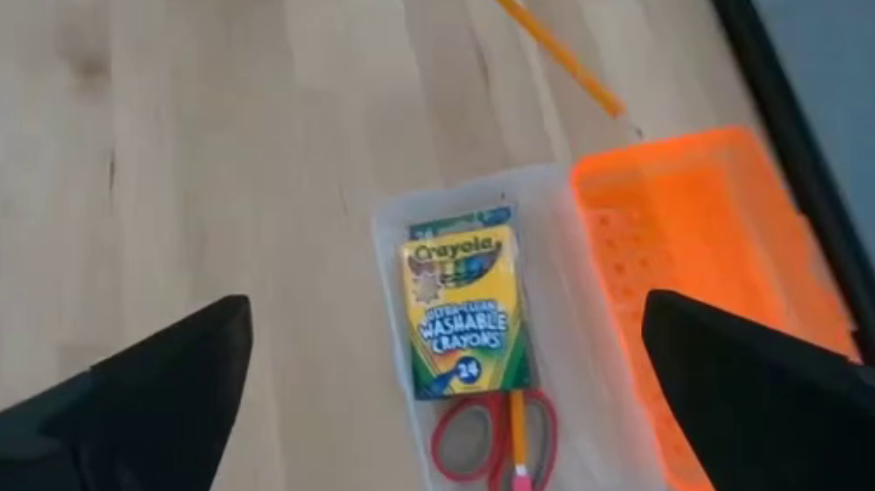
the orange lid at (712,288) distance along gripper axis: 9.7in
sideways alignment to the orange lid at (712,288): right by 7.9in
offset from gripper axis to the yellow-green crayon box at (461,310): right by 1.0in; down by 4.4in
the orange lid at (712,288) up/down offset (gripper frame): down by 4.7in
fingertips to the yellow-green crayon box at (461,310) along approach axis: 8.1in
